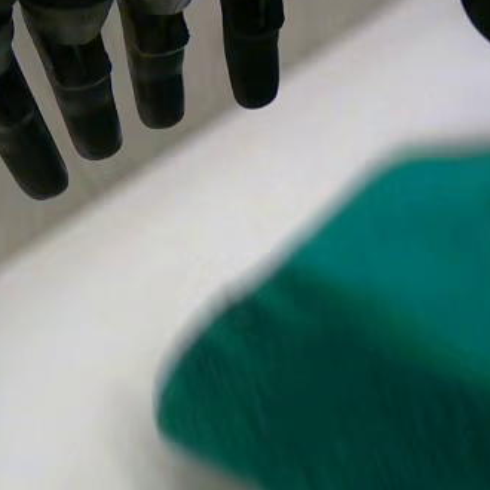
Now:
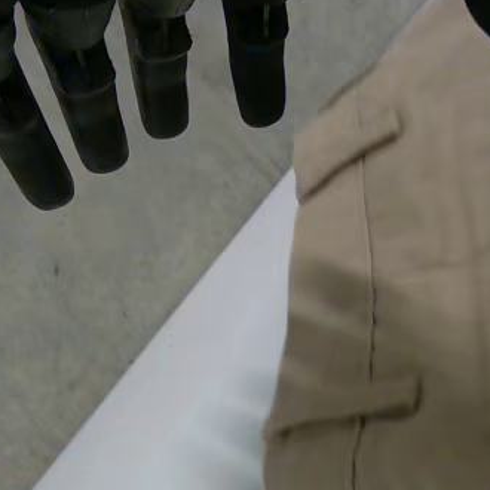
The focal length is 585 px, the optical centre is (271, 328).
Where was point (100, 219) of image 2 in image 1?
out of view
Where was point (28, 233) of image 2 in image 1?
out of view
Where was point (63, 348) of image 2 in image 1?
out of view
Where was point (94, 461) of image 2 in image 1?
out of view
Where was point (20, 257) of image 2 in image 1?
out of view
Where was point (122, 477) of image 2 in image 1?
out of view
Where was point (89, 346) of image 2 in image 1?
out of view
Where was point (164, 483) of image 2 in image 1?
out of view
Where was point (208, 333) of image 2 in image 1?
out of view
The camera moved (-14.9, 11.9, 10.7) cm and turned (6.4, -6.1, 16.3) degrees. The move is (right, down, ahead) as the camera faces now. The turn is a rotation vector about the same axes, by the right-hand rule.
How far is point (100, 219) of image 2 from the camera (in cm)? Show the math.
Same point in image 1: out of view, so can't triangulate
Depth by eye ≈ 49.6 cm
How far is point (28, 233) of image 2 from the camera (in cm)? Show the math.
Same point in image 1: out of view, so can't triangulate
Depth by eye ≈ 47.0 cm
